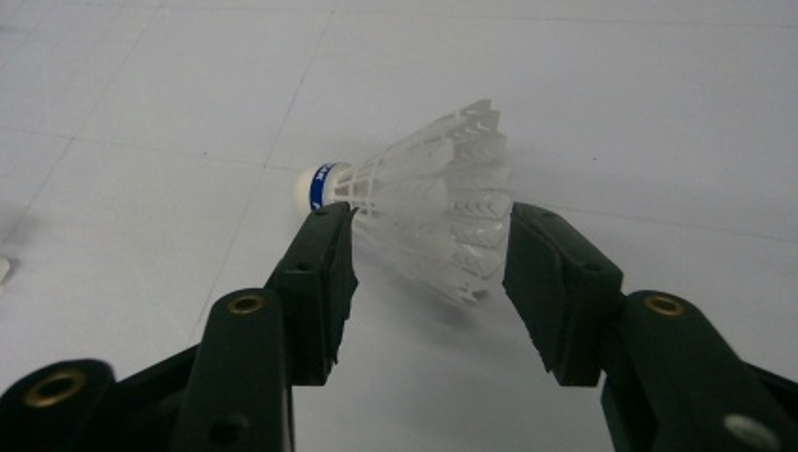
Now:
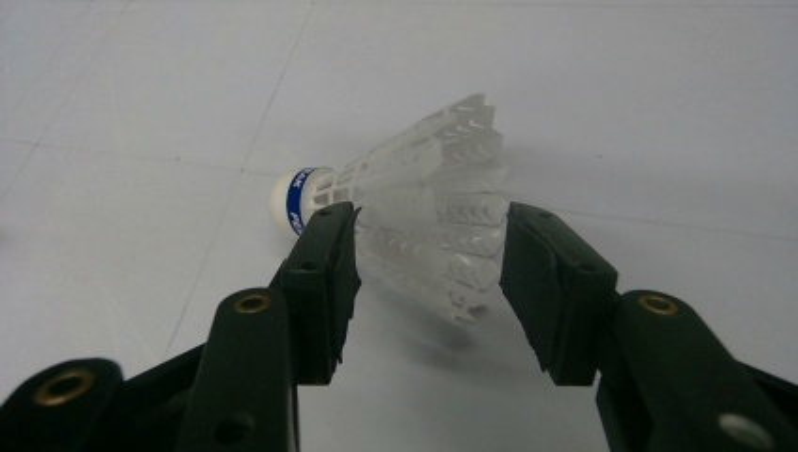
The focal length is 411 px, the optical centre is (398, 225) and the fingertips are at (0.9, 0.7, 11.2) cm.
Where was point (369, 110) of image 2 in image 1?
[385, 111]
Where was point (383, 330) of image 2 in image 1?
[392, 310]
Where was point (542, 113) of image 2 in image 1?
[544, 118]
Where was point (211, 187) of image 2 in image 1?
[237, 180]
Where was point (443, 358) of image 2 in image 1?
[449, 337]
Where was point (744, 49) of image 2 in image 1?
[730, 65]
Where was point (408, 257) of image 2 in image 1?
[418, 245]
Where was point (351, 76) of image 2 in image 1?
[367, 80]
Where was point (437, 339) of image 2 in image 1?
[443, 319]
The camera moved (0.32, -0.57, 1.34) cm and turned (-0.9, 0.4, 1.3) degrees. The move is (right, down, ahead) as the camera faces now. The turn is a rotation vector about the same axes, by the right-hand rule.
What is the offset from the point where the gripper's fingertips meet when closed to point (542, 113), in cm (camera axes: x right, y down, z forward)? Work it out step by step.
Same point in image 1: (544, 118)
Lens distortion: small
With the camera's turn undone = (544, 118) rotated by (0.9, -0.4, -1.3) degrees = (539, 108)
Disparity in y = 108 − 113 = -5 px, too small to triangulate
Depth ≈ 16.0 cm
Right of the camera = (x − centre x) × depth ÷ focal length = (542 − 398) × 16.0 ÷ 411 = 5.6 cm
Down from the camera = (y − centre y) × depth ÷ focal length = (113 − 225) × 16.0 ÷ 411 = -4.4 cm
From the fingertips = (right, down, depth) − fingertips = (5.6, -4.4, 16.0) − (0.9, 0.7, 11.2) = (4.7, -5.1, 4.8) cm
Between the fingers? no
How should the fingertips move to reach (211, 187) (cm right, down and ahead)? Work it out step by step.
Same point in image 1: (237, 180)
Lens distortion: small
With the camera's turn undone = (237, 180) rotated by (0.9, -0.4, -1.3) degrees = (232, 177)
Disparity in x = 232 − 211 = 21 px
Pixels from centre = 232 − 398 = -166 px
Depth = (focal length × move right − pixels from centre × move ahead) ÷ disparity = (411 × 0.32 − (-166) × 1.34) ÷ 21 = (131.52 − (-222.44)) ÷ 21 = 353.96 ÷ 21 = 16.9 cm
Right of the camera = (x − centre x) × depth ÷ focal length = (211 − 398) × 16.9 ÷ 411 = -7.7 cm
Down from the camera = (y − centre y) × depth ÷ focal length = (187 − 225) × 16.9 ÷ 411 = -1.6 cm
From the fingertips = (right, down, depth) − fingertips = (-7.7, -1.6, 16.9) − (0.9, 0.7, 11.2) = (-8.6, -2.3, 5.7) cm
Between the fingers? no
